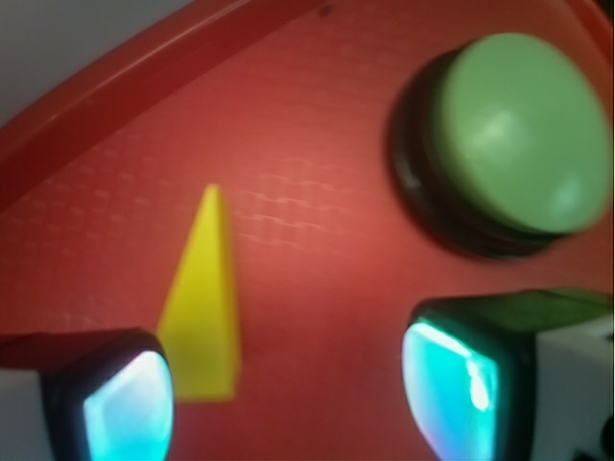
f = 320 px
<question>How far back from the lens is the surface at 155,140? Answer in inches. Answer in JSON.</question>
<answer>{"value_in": 4.8}</answer>
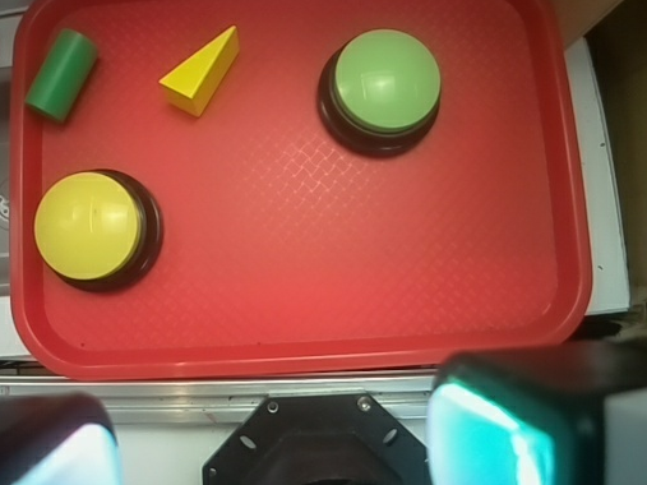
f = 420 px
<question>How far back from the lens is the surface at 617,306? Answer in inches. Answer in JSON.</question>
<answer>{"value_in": 13.0}</answer>
